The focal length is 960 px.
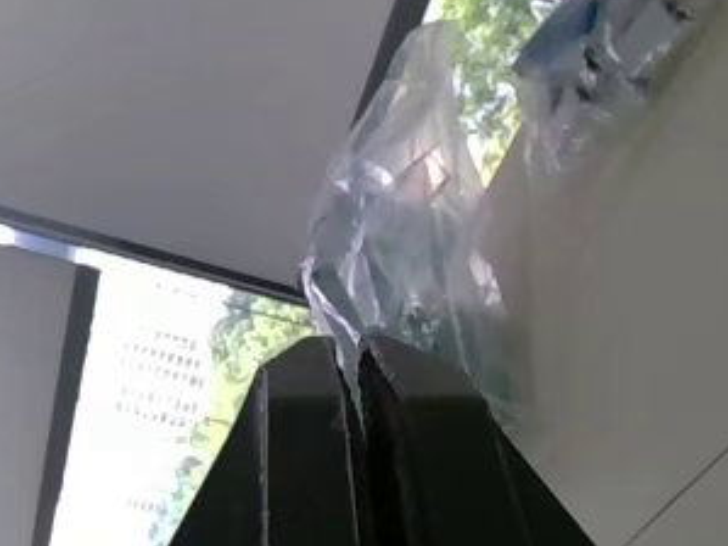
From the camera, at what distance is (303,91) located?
0.895 meters

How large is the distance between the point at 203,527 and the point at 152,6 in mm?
829

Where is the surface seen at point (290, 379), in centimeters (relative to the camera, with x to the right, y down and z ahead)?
(-0.6, 0.9, 8.0)

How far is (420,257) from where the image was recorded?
621 millimetres

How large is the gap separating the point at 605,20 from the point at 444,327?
0.644 ft

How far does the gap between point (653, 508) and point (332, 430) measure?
34.7 cm

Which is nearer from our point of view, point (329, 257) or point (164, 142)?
point (329, 257)

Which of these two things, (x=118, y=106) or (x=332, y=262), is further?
(x=118, y=106)

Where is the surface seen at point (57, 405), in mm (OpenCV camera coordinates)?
(-328, 142, 1004)

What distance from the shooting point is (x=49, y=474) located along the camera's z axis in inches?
41.05

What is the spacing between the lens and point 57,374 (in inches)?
38.84

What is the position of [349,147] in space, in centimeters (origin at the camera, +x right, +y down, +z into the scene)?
(-1.2, -8.9, 69.0)

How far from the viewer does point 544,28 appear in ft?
1.823

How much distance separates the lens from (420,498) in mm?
68

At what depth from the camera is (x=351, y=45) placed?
0.869 meters

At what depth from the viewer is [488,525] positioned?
0.066 m

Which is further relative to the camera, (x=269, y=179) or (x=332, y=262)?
(x=269, y=179)

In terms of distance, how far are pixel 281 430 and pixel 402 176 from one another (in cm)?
57.3

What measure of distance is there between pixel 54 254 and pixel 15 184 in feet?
0.275

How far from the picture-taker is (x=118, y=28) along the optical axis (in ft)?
2.785
